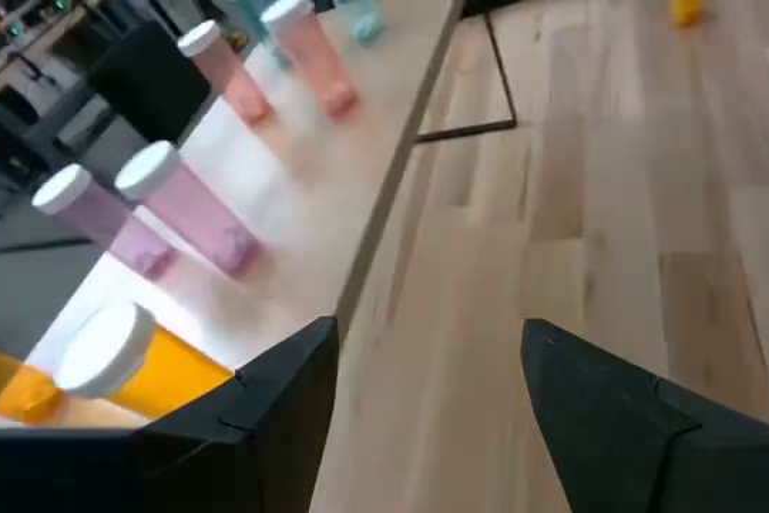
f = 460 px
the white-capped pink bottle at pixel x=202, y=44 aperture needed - 2.5 cm.
